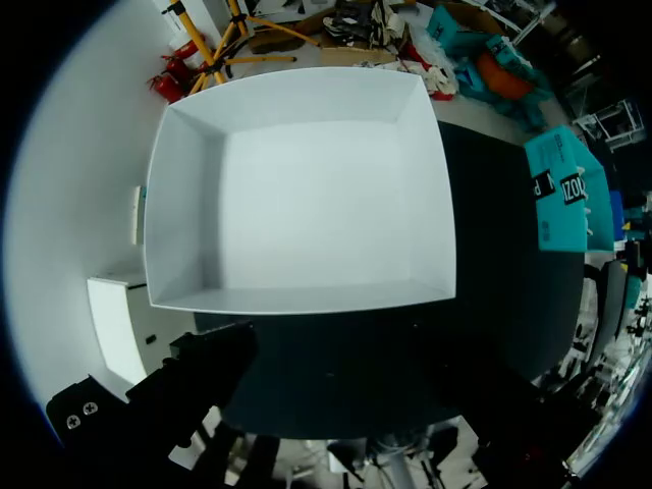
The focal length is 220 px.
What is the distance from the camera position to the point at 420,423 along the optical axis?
13.73 inches

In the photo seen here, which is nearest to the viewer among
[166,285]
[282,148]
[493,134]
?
[166,285]

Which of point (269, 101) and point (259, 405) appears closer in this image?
point (269, 101)

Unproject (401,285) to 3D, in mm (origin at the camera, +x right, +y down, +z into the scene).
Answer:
(104, 53, 303)

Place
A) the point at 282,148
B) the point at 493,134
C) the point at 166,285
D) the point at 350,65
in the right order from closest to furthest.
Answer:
the point at 166,285, the point at 282,148, the point at 350,65, the point at 493,134

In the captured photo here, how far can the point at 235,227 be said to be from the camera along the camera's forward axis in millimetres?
343

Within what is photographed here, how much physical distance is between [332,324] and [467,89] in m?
1.929

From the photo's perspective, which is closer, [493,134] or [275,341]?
[275,341]

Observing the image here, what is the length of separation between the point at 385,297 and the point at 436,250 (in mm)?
89

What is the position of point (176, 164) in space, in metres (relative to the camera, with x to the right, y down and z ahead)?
(-0.246, -0.136, 0.258)

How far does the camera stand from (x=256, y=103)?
26.4cm

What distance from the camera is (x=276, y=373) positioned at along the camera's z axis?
34.7cm

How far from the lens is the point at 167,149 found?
0.228 m

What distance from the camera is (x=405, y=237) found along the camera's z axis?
34.5 centimetres

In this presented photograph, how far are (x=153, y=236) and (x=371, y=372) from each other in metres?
0.418

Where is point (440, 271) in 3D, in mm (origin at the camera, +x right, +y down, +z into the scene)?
(132, 26, 236)

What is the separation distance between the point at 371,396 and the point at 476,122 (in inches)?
73.27

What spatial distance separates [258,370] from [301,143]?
424 millimetres

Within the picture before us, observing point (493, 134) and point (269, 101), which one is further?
point (493, 134)

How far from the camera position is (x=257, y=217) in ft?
1.126

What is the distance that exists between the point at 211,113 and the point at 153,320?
0.829 m

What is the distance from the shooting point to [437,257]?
0.800 feet

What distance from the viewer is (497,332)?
13.74 inches
